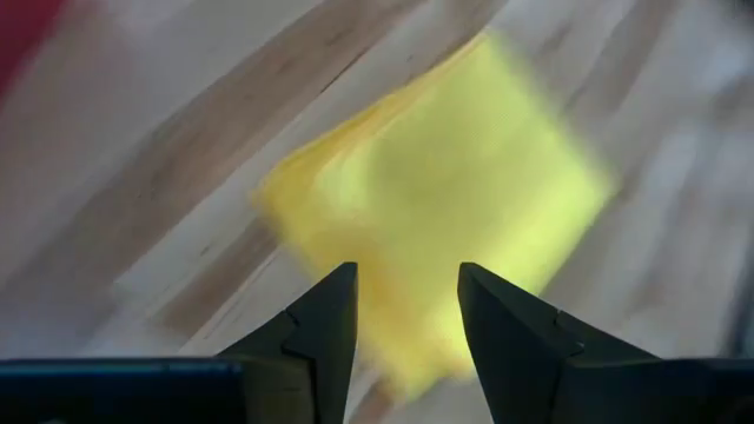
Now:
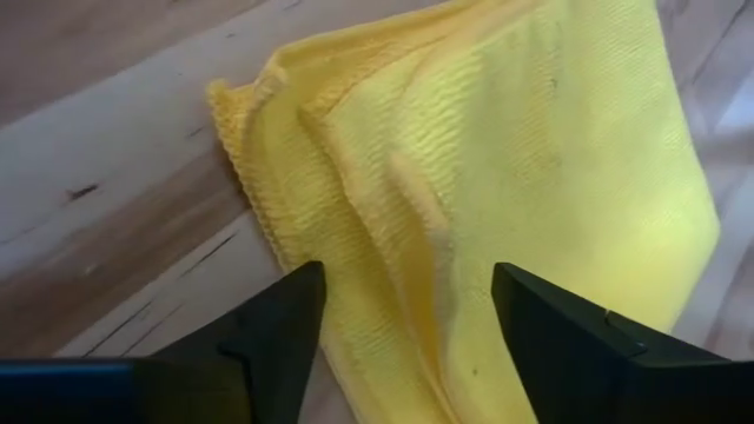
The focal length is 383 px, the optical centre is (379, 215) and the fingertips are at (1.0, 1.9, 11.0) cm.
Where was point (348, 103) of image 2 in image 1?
[318, 179]
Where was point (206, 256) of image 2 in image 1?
[263, 271]
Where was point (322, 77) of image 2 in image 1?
[304, 168]
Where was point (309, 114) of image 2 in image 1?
[300, 190]
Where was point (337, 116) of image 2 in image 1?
[314, 188]
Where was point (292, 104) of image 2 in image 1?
[292, 186]
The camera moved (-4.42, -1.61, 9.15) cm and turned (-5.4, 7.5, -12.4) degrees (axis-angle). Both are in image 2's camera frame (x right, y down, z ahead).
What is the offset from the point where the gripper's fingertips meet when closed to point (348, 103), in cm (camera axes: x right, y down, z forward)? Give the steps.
Match in image 1: (318, 179)
Lens distortion: small
Without the rotation = (318, 179) rotated by (5.4, -7.5, 12.4) degrees = (278, 122)
Shift in x = 278 - 348 = -70 px
Pixels from centre = 278 - 379 = -101 px
Depth = (focal length × move right - pixels from centre × move ahead) / shift = (383 × (-4.42) - (-101) × 9.15) / (-70) = (-1692.86 - (-924.15)) / (-70) = -768.71 / (-70) = 11.0 cm
Right of the camera = (x - centre x) × depth / focal length = (348 - 379) × 11.0 / 383 = -0.9 cm
Down from the camera = (y - centre y) × depth / focal length = (103 - 215) × 11.0 / 383 = -3.2 cm
From the fingertips = (right, down, depth) - fingertips = (-0.9, -3.2, 11.0) - (1.0, 1.9, 11.0) = (-1.9, -5.1, 0.0) cm
Would closing now pinch that exact spot? no
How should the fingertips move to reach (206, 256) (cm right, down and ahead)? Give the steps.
Match in image 1: (263, 271)
Lens distortion: small
Without the rotation = (263, 271) rotated by (5.4, -7.5, 12.4) degrees = (201, 204)
Shift in y = 204 - 256 = -52 px
Pixels from centre = 204 - 215 = -11 px
Depth = (focal length × move down - pixels from centre × move ahead) / shift = (383 × (-1.61) - (-11) × 9.15) / (-52) = (-616.63 - (-100.65)) / (-52) = -515.98 / (-52) = 9.9 cm
Right of the camera = (x - centre x) × depth / focal length = (206 - 379) × 9.9 / 383 = -4.5 cm
Down from the camera = (y - centre y) × depth / focal length = (256 - 215) × 9.9 / 383 = 1.1 cm
From the fingertips = (right, down, depth) - fingertips = (-4.5, 1.1, 9.9) - (1.0, 1.9, 11.0) = (-5.5, -0.8, -1.1) cm
Would closing now pinch that exact spot? no
